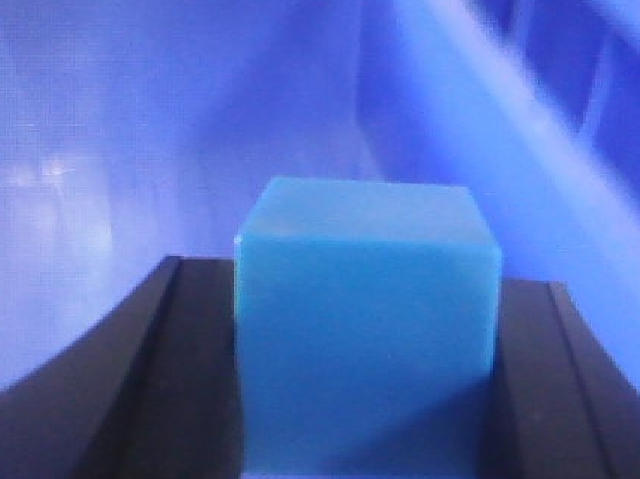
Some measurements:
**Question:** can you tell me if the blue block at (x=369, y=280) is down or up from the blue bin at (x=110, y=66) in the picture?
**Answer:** Down

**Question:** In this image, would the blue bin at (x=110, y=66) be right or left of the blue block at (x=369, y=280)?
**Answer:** Left

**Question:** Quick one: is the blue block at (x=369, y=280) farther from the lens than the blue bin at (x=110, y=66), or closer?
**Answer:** Closer

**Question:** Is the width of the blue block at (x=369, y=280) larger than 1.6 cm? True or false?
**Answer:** True

